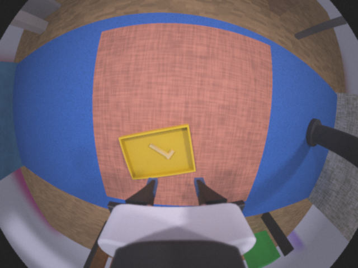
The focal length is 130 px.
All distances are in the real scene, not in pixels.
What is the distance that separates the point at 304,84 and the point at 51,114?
2.340ft

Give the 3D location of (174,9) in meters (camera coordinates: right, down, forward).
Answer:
(-0.051, -1.330, 0.870)

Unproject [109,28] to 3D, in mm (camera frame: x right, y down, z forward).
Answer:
(-152, -230, 175)

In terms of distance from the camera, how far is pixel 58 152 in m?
0.242

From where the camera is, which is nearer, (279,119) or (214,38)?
(214,38)

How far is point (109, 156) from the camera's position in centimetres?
24.3

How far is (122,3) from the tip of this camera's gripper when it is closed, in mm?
1882

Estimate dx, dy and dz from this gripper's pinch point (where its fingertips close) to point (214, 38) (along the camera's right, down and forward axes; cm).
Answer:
(7.2, -23.1, 7.1)

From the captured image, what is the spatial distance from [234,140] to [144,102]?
191 mm

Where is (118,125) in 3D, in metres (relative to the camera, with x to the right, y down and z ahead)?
(-0.119, -0.017, 0.227)

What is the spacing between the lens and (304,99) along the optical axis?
21.6cm

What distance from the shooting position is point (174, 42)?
7.50 inches

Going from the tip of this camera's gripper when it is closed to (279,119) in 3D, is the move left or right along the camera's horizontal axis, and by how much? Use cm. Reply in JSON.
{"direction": "right", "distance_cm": 23.9}

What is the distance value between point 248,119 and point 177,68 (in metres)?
0.169

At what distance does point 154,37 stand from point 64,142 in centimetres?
33.4

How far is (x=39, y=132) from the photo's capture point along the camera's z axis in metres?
0.226

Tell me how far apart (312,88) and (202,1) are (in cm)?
151.2

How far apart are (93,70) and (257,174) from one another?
1.482ft

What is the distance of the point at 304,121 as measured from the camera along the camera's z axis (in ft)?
0.758

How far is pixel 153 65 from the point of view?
0.661ft

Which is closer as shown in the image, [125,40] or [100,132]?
[125,40]

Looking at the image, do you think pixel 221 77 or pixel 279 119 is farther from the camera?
pixel 279 119

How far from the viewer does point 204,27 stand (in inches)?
7.14

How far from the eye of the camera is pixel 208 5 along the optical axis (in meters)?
0.849
